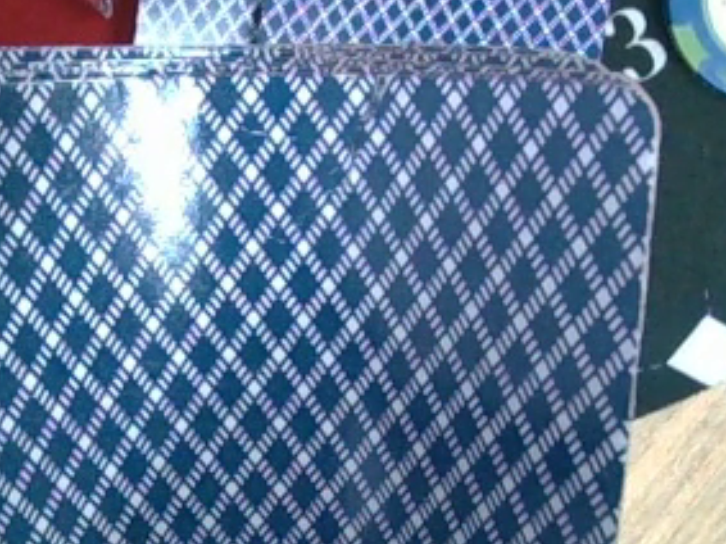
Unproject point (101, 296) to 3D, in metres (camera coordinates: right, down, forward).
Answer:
(-0.017, 0.002, 0.066)

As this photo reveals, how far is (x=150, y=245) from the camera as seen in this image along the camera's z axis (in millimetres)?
65

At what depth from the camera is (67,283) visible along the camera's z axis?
65 mm

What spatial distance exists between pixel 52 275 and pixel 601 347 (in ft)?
0.122

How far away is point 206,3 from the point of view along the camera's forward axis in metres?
0.179

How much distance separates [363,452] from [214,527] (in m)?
0.012

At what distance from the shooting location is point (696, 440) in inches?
7.88

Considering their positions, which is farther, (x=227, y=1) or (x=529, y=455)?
(x=227, y=1)

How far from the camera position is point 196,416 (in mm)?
69

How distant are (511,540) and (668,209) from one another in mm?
133

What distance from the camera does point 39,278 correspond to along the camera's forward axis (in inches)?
2.55

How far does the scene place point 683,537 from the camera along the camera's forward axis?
0.659 feet

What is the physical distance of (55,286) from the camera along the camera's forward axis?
0.214ft

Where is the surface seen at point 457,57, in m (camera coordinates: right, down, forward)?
(0.006, -0.015, 0.070)

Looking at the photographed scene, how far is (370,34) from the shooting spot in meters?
0.183

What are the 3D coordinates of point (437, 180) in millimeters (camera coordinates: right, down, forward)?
(5, -6, 66)

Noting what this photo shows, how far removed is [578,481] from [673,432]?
0.134 m

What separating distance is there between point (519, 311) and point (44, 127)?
0.110 ft

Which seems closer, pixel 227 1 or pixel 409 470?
pixel 409 470

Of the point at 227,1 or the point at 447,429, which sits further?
the point at 227,1
